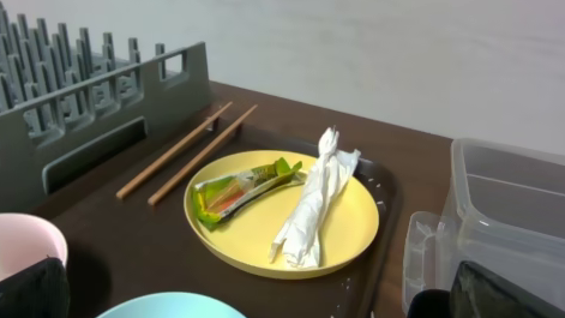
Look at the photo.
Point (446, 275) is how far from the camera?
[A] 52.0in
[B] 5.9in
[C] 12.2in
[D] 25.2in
C
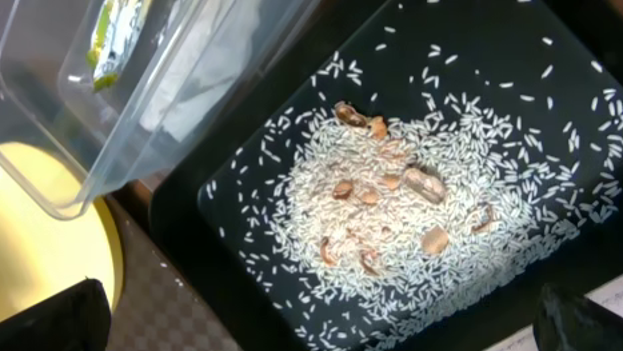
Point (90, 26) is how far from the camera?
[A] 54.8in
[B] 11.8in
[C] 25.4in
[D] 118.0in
B
